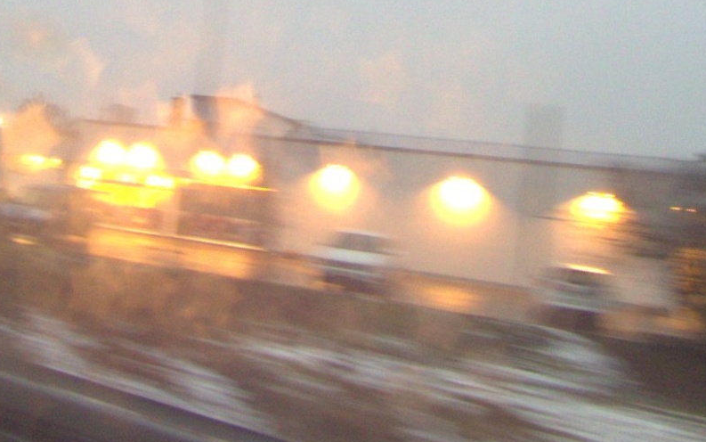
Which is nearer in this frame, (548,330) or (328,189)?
(548,330)

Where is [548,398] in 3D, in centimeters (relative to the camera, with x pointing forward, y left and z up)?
(1580, -333, -295)

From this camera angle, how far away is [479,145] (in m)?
33.9

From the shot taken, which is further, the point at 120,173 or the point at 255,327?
the point at 120,173

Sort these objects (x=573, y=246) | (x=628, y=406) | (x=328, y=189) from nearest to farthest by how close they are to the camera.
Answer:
(x=628, y=406)
(x=573, y=246)
(x=328, y=189)

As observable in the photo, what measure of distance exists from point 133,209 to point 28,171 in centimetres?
2103

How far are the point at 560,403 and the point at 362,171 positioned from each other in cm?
2045

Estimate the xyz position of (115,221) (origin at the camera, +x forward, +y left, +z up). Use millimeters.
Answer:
(38644, 10753, -25)

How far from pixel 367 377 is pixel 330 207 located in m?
20.5

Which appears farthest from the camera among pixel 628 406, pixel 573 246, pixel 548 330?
pixel 573 246

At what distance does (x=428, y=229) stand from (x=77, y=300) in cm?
1903

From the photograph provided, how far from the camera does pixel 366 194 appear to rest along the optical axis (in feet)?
115

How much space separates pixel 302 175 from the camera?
3590cm

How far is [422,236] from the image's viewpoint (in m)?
34.5

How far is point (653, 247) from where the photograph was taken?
20.3 m

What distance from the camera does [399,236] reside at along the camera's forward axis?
34.6 metres

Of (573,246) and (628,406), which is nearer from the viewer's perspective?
(628,406)

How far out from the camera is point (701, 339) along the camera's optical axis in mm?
22622

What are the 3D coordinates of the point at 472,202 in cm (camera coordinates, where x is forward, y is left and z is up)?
(3389, -438, 67)

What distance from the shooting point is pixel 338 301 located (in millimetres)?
22105

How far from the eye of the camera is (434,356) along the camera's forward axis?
18.0m

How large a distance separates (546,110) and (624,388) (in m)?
6.07

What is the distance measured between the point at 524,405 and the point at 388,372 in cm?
241
